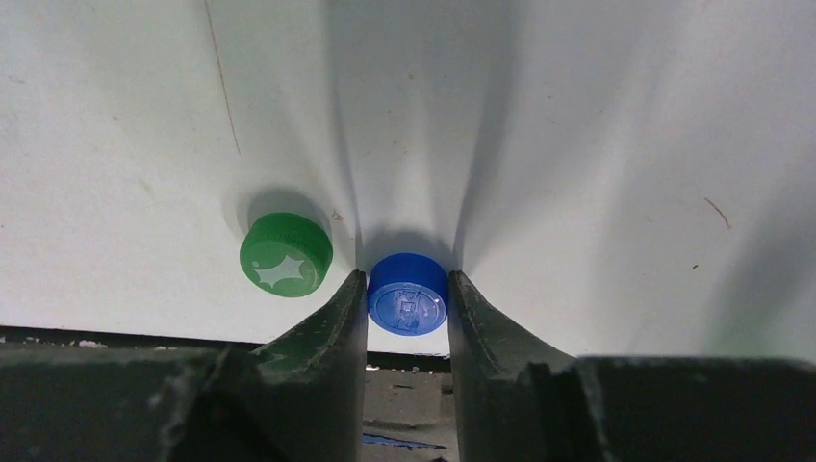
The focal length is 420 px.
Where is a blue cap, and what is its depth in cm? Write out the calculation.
Pixel: (409, 278)
Edge pixels: (406, 335), (409, 253)
Apparent size = √((409 − 406)² + (335 − 253)²) = 82 px
Physical size ≈ 2.9 cm
Depth = focal length × physical size / apparent size = 420 × 2.9 / 82 = 14.9 cm
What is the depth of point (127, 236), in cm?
15.3
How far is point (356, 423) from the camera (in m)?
0.102
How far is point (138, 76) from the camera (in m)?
0.116
